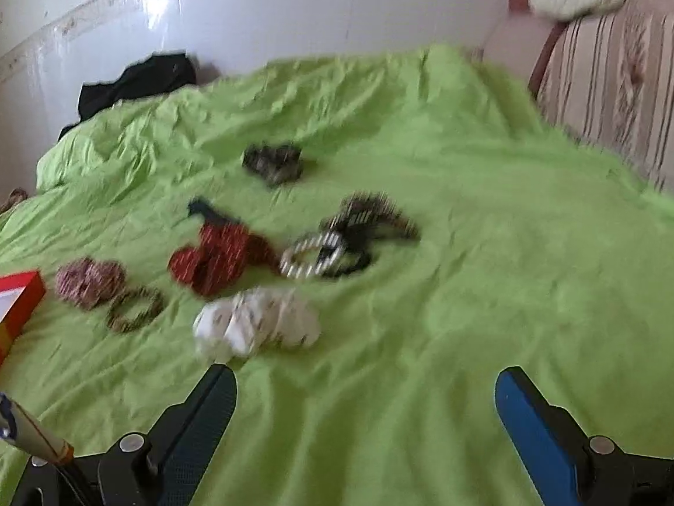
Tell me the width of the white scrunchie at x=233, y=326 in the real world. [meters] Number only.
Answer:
0.04
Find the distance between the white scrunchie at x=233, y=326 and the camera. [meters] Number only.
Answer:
0.21
